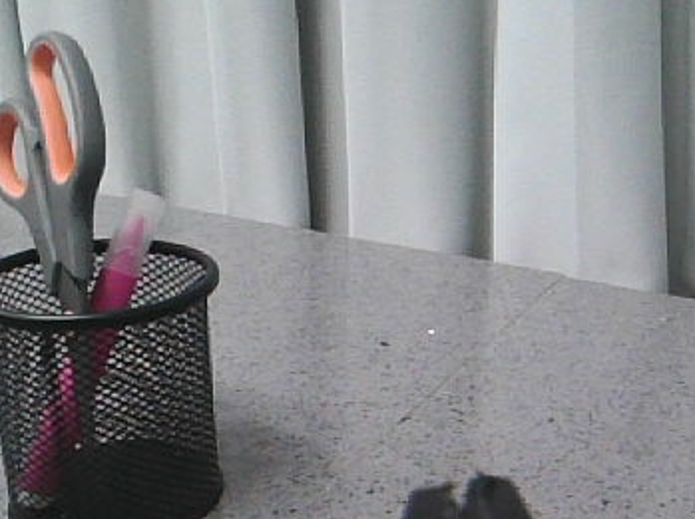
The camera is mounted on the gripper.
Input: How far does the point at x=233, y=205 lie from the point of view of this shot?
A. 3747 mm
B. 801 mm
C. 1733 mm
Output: B
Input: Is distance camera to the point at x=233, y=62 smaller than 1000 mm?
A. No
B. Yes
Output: B
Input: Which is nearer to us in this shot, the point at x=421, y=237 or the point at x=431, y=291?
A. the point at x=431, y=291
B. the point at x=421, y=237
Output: A
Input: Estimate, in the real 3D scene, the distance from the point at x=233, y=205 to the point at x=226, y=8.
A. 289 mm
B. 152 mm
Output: B
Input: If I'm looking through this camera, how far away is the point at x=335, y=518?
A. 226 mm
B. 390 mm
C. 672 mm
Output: B
